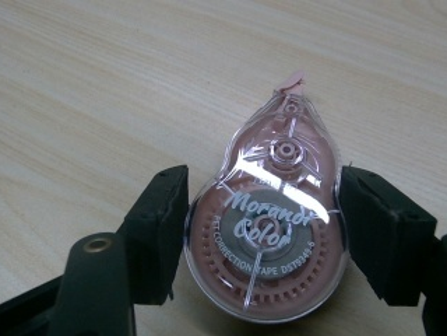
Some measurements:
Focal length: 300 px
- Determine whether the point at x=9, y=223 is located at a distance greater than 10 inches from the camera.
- no
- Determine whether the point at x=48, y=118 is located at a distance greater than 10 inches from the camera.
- no
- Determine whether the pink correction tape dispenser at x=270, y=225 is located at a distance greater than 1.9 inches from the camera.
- yes
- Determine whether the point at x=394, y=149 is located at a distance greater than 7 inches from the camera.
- no
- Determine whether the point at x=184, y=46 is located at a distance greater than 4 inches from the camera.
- yes
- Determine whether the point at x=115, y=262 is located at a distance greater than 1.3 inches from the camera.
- yes
